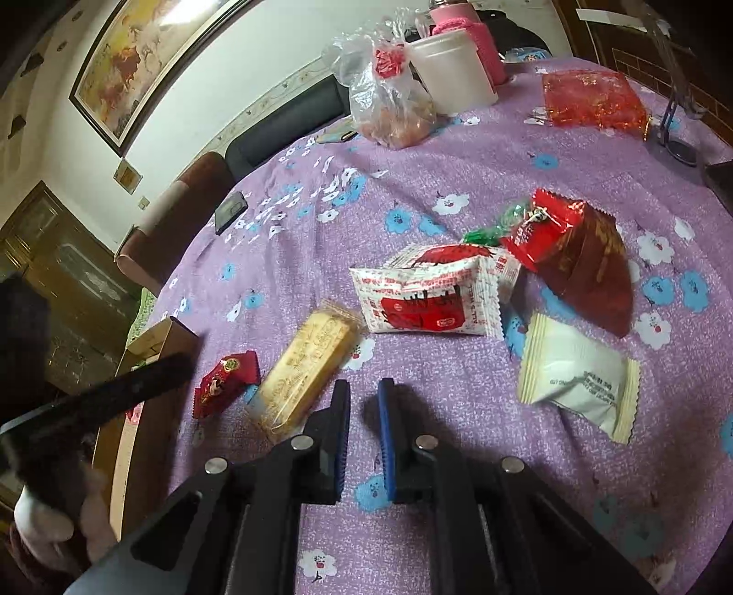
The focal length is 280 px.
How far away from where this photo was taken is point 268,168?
0.539m

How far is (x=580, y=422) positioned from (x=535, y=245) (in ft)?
0.255

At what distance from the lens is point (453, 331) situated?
0.392 feet

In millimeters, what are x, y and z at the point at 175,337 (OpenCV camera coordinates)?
(-188, 22, 240)

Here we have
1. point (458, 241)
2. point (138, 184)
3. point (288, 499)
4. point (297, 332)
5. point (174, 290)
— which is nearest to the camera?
point (288, 499)

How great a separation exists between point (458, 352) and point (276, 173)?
19.82 inches

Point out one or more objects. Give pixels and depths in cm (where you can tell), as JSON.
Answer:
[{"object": "flat red packet", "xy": [591, 99]}, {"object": "dark red bag", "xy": [582, 266], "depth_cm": 8.5}, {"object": "cream-coloured packet", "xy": [577, 375], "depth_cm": 7.0}, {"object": "yellow wafer bar", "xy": [307, 371], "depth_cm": 14.9}, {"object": "white tub", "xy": [454, 73]}, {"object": "white-and-red pouch", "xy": [431, 298], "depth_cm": 11.3}]

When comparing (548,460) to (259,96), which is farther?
(259,96)

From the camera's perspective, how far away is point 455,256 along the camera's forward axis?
0.129m

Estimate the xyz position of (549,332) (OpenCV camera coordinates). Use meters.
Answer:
(0.066, 0.006, 0.083)

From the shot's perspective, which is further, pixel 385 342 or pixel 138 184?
pixel 138 184

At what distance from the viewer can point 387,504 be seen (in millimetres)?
98

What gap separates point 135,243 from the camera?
1006 millimetres

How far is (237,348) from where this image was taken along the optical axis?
21.4 cm

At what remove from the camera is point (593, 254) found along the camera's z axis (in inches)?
3.27

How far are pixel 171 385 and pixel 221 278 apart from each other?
0.685ft

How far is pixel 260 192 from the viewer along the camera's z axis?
460 mm

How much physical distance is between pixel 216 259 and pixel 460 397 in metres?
0.381
